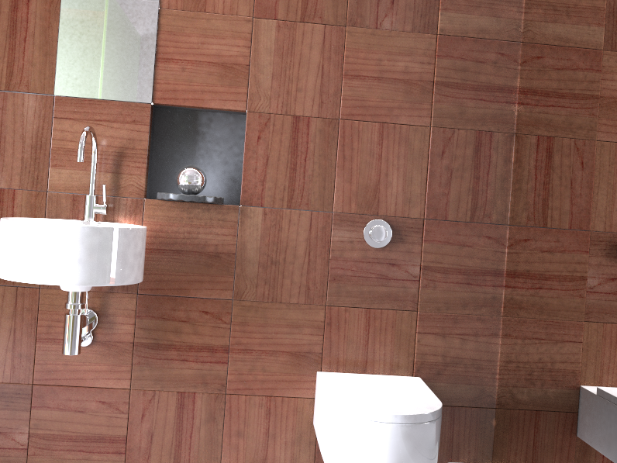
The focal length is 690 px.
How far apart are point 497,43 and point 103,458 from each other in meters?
1.93

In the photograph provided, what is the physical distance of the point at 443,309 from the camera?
237 cm

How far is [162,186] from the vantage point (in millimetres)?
2410

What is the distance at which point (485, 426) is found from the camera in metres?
2.39

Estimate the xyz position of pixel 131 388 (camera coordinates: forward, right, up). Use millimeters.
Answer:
(2311, -589, -520)

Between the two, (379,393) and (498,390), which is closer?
(379,393)

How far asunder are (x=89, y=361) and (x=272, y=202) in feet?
2.63

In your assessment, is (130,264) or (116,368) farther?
(116,368)

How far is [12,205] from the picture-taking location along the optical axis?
89.2 inches

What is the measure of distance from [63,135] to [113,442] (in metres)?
1.03

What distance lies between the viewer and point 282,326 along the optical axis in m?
2.34

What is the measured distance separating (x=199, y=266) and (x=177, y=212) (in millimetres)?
196

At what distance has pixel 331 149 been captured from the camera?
7.65 feet

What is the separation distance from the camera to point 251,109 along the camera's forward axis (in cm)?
231

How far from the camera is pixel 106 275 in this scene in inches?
76.1

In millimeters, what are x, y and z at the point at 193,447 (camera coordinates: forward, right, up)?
(2333, -385, -723)

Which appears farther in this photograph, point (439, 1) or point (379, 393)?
point (439, 1)

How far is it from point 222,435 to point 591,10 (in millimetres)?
1739

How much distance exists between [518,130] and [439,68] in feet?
1.13

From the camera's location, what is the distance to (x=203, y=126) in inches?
95.0

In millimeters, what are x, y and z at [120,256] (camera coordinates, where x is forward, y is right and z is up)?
(1962, -534, -70)
